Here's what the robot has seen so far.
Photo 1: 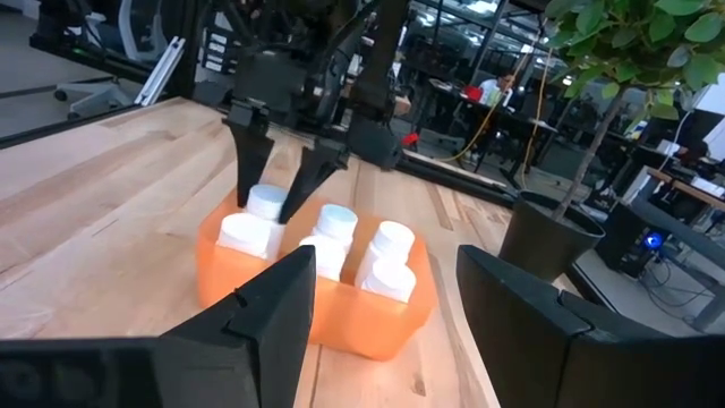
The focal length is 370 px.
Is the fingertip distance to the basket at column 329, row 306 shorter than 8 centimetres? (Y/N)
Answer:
N
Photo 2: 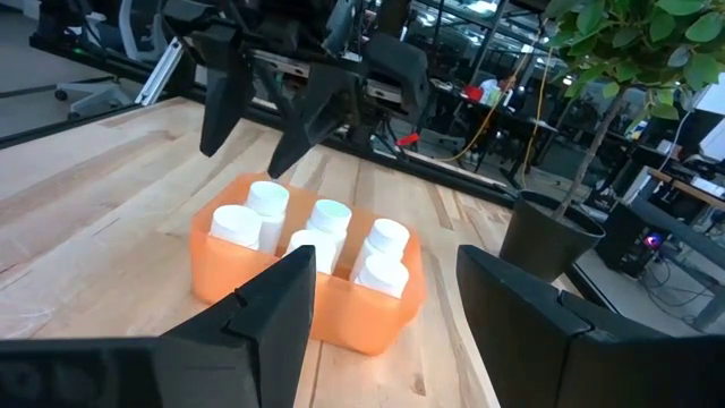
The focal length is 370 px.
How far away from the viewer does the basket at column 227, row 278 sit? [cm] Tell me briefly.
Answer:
Its depth is about 26.8 centimetres.
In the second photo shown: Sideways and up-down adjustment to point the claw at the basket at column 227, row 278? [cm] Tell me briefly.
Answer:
Shift 10.8 centimetres left and 8.9 centimetres down.
